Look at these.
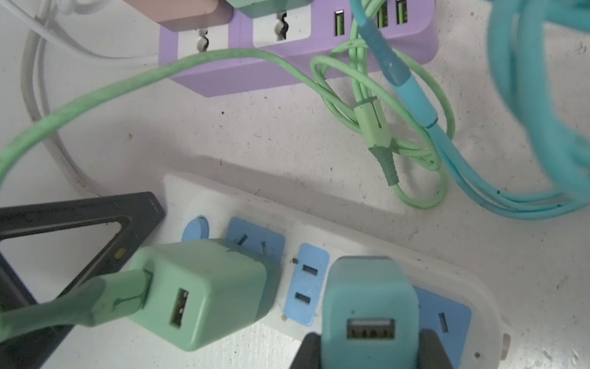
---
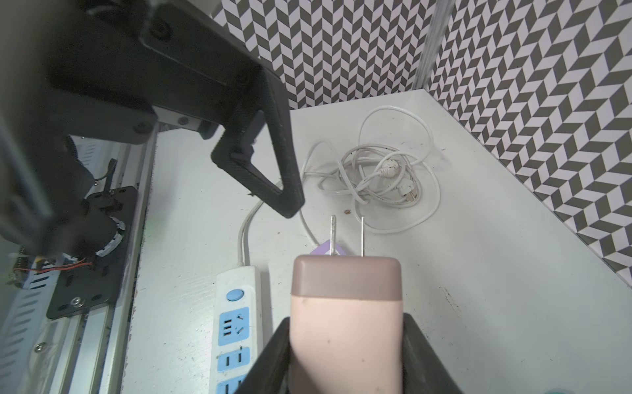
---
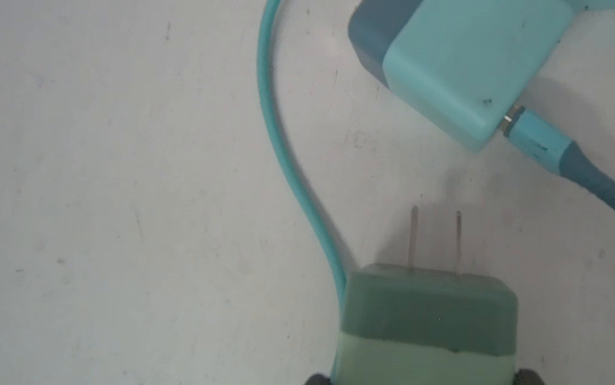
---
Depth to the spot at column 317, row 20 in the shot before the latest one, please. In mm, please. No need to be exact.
492mm.
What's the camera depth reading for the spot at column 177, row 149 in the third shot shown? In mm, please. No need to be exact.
142mm.
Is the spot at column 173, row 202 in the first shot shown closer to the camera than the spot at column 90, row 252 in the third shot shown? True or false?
False.
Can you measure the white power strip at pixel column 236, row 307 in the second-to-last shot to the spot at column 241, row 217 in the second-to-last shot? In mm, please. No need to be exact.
151mm.
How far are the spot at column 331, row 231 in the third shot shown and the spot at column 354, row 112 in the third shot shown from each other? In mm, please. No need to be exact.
35mm.
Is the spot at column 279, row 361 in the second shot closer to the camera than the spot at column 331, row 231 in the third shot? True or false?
True.
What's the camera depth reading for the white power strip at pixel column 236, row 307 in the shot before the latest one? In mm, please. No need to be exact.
272mm.
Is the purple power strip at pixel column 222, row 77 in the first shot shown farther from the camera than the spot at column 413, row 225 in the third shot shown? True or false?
True.
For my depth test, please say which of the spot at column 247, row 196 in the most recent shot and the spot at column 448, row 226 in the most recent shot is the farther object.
The spot at column 247, row 196 in the most recent shot.
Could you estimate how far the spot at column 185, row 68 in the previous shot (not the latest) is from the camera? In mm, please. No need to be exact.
105mm.
